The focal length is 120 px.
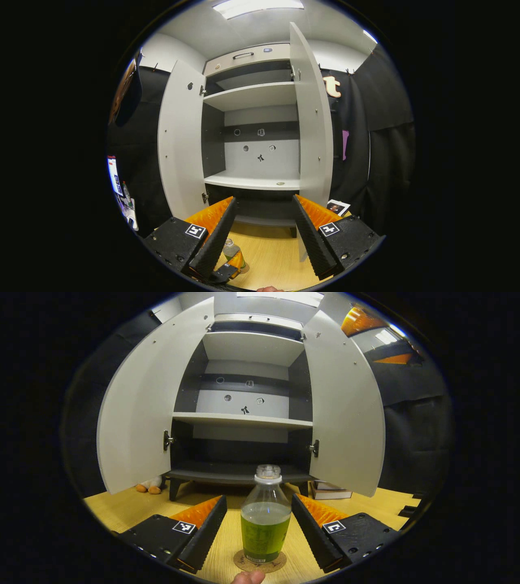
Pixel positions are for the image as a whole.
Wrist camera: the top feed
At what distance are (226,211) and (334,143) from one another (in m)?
0.923

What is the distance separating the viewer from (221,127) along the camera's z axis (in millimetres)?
787

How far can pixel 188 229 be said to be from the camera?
0.205 ft

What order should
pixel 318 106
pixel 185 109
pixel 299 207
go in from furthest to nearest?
pixel 185 109
pixel 318 106
pixel 299 207

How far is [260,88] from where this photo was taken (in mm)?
463

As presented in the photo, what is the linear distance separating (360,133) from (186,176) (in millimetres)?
1228

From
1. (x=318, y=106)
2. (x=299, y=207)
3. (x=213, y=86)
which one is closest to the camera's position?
(x=299, y=207)

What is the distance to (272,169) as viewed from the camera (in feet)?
2.658

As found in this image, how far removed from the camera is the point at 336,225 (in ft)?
0.210

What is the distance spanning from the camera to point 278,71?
0.488 m

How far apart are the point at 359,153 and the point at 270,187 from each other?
2.738ft

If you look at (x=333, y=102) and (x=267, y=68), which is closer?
(x=267, y=68)

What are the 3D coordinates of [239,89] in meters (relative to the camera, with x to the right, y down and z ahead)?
(-0.096, -0.341, 0.470)

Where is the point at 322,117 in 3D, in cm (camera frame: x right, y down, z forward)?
(10.7, -7.4, 17.9)

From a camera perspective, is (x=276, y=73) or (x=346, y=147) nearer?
(x=276, y=73)

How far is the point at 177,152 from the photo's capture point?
420 millimetres

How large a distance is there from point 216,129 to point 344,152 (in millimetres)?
956

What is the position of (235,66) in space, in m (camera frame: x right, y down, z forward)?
(-0.126, -0.512, 0.438)

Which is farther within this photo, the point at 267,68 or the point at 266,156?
the point at 266,156

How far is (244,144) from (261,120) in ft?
0.684

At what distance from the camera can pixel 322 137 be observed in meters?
0.195

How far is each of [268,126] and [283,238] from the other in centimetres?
74.8

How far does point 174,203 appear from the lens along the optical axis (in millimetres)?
364
